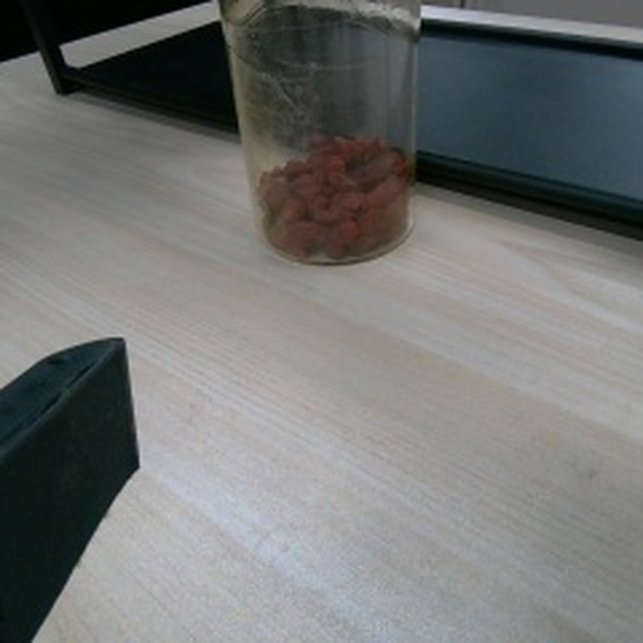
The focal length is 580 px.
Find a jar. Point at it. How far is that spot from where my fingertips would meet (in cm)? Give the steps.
Where the fingertips would meet: pixel (388, 355), depth ≈ 11.2 cm
Jar: pixel (320, 52), depth ≈ 17.9 cm
Forward = object depth - fingertip depth = 17.9 - 11.2 = 6.7 cm
Right of the fingertips ≈ -1.6 cm
Down from the fingertips ≈ -9.0 cm
Straight-line distance = √(forward² + right² + down²) = √(6.7² + (-1.6)² + (-9.0)²) = 11.3 cm
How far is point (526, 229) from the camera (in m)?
0.23
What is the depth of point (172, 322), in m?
0.20
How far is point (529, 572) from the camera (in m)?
0.13
